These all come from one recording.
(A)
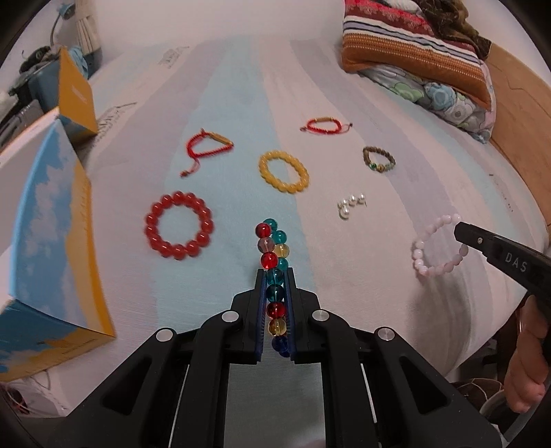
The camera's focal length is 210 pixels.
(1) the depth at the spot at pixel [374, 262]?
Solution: Approximately 197 mm.
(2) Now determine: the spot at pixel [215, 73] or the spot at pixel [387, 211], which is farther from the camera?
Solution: The spot at pixel [215, 73].
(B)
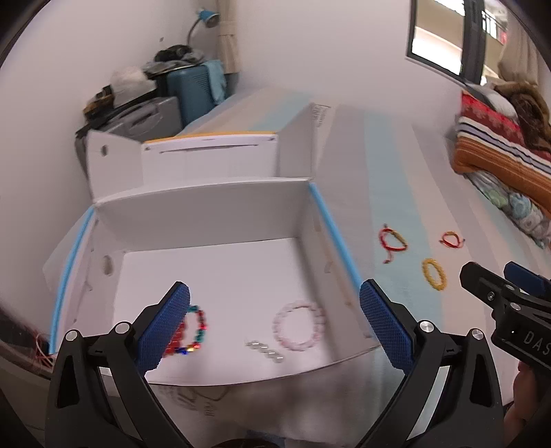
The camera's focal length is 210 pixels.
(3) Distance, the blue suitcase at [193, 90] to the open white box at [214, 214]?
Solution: Approximately 837 mm.
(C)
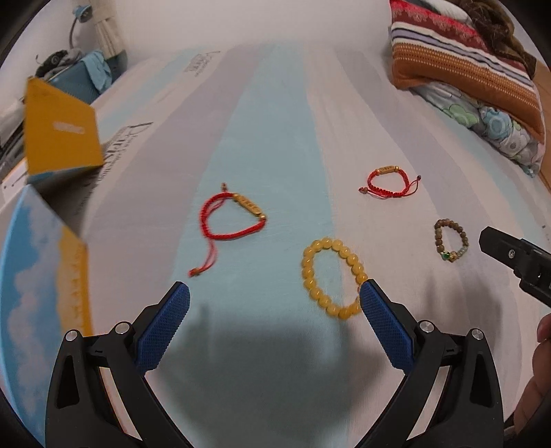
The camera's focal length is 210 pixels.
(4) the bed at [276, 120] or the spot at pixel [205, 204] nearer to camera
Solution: The spot at pixel [205, 204].
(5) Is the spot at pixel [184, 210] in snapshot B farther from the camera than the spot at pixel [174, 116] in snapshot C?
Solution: Nope.
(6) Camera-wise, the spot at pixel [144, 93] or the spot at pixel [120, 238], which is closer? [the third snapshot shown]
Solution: The spot at pixel [120, 238].
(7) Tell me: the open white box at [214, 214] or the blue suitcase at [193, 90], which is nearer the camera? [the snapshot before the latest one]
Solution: The open white box.
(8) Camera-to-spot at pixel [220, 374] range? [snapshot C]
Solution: Approximately 127 mm.
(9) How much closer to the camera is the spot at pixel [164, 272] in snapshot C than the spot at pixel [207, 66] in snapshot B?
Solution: 645 mm.
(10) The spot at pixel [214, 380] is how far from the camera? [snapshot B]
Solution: Approximately 204 mm.
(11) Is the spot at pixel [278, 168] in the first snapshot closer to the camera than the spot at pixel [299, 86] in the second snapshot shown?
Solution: Yep.
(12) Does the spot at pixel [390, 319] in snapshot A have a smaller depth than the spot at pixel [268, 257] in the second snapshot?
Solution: Yep.
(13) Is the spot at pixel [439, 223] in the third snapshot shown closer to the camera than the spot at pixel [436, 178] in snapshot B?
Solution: Yep.
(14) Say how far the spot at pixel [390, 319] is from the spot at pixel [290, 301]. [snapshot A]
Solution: Approximately 144 mm.
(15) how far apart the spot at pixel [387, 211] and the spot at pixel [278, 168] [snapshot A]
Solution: Approximately 147 mm.
